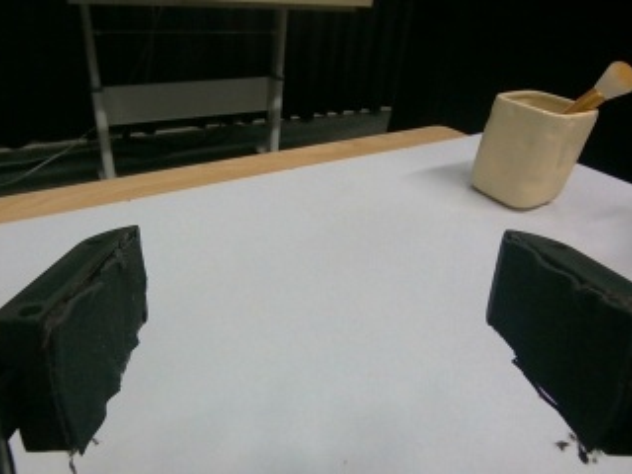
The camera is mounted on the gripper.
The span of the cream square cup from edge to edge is 0.098 meters.
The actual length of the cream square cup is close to 0.138 meters.
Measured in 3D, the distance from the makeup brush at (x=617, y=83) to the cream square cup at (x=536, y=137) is 0.089 meters.
